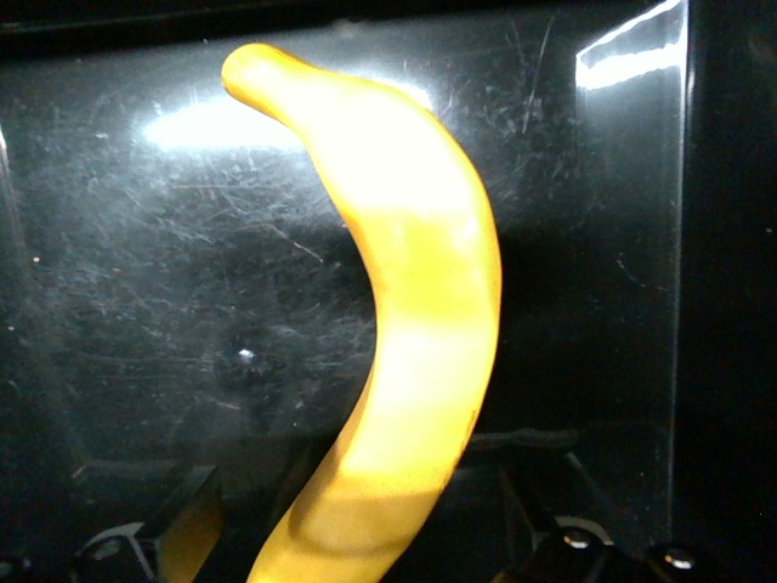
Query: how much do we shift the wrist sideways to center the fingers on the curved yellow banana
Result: From here, 1.3 centimeters right.
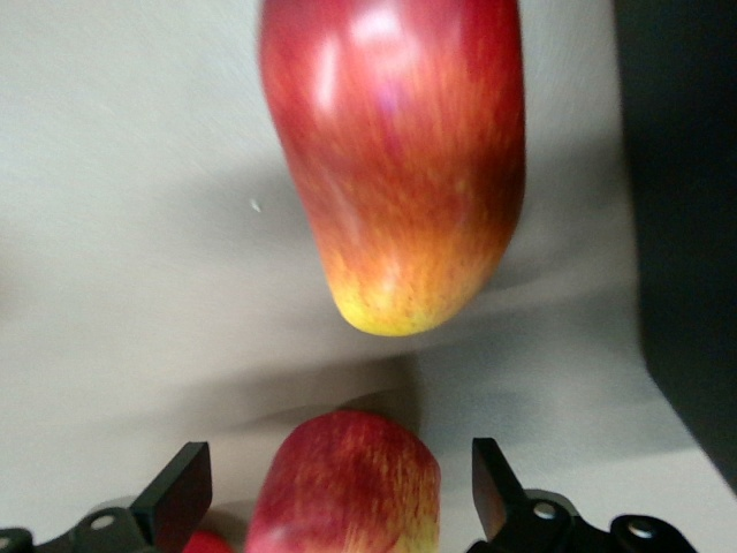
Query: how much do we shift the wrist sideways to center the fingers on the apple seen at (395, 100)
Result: From here, 1.5 centimeters right.
